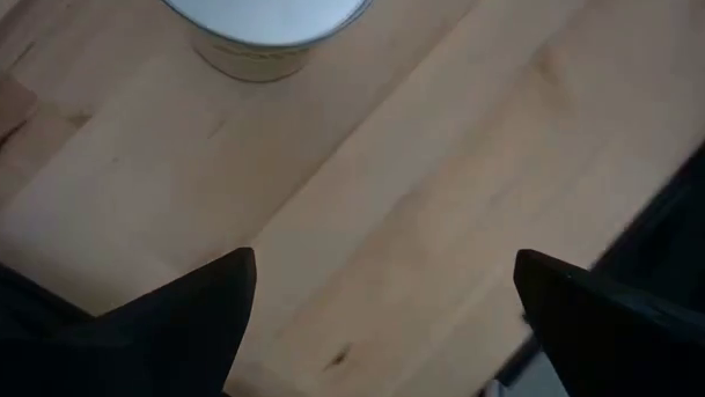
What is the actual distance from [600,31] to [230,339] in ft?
0.96

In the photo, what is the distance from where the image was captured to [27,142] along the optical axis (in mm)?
162

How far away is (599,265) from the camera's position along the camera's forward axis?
0.29 meters

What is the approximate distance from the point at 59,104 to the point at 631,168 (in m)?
0.37

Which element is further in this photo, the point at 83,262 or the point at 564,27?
the point at 564,27

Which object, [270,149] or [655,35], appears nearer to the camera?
[270,149]

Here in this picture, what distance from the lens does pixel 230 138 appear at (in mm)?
189

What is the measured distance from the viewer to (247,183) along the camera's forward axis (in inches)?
7.73

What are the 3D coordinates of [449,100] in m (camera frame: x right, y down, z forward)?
(0.058, -0.059, 0.224)

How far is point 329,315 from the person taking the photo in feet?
0.76

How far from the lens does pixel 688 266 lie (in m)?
0.30

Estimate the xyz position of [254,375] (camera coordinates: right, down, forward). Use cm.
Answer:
(-5.9, 10.6, 22.3)

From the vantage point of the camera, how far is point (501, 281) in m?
0.27

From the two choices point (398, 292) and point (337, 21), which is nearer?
point (337, 21)

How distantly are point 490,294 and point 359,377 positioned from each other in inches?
4.36

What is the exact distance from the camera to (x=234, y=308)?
0.297 ft

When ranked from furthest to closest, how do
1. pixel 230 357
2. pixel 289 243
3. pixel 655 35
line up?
1. pixel 655 35
2. pixel 289 243
3. pixel 230 357

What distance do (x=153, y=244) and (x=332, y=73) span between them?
127 mm

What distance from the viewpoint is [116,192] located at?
0.582 feet

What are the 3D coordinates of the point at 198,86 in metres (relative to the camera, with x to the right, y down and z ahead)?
(-0.073, -0.053, 0.179)

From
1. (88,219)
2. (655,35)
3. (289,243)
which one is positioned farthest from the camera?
(655,35)

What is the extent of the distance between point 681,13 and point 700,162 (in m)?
0.12

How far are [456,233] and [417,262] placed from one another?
0.03m
